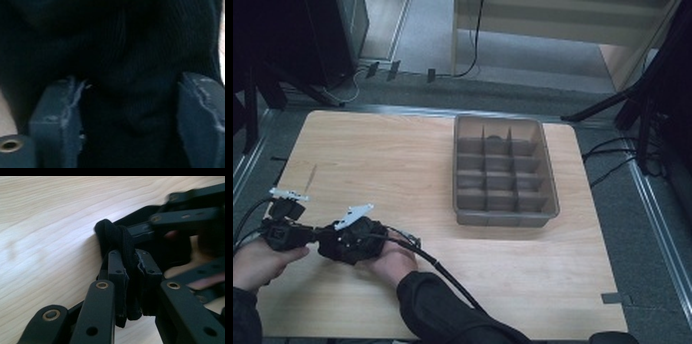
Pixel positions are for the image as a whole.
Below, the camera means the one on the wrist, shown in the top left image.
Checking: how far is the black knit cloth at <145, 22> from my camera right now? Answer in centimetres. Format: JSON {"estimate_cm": 8.5}
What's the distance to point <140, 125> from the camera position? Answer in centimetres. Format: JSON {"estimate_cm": 9.2}
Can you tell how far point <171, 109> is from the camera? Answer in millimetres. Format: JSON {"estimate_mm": 94}
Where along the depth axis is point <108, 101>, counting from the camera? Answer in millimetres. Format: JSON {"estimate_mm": 91}
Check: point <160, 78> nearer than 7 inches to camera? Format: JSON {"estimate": true}
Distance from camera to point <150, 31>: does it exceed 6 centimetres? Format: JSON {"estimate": true}
